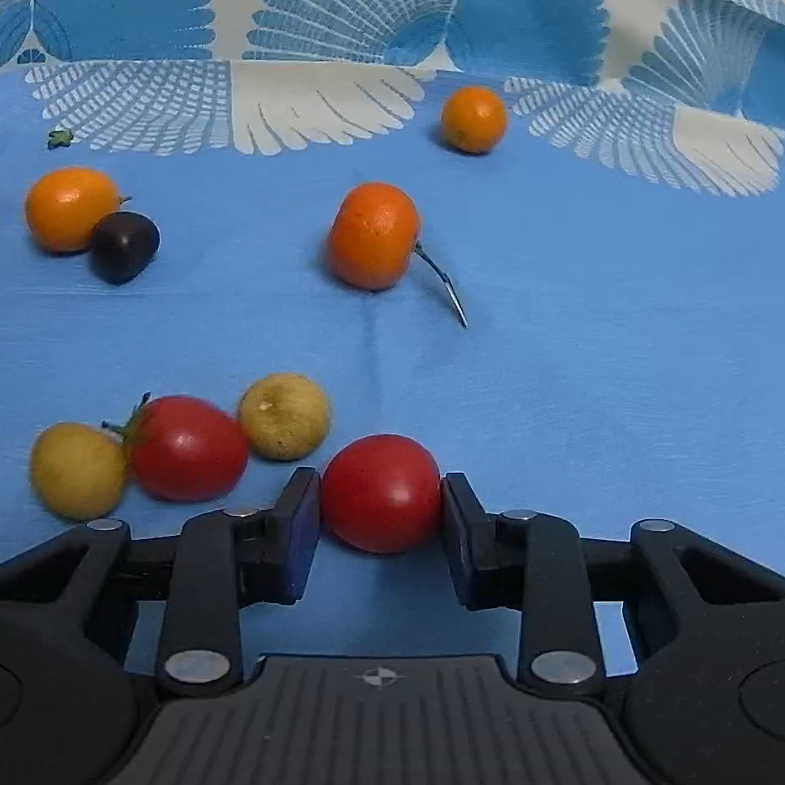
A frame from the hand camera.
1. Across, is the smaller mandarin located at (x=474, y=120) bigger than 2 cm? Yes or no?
Yes.
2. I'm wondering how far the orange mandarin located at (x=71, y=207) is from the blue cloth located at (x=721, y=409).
25.8 cm.
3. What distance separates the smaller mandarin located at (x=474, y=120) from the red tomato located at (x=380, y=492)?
24.5 cm.
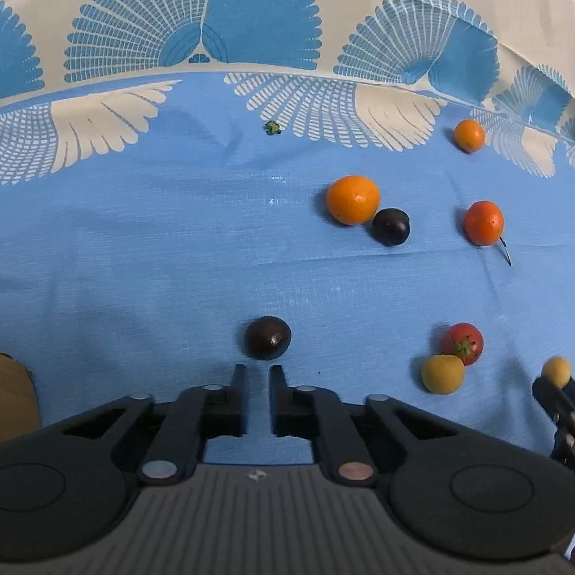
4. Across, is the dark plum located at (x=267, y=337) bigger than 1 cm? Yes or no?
Yes.
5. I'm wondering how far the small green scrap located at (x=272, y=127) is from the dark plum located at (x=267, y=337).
18.7 cm.
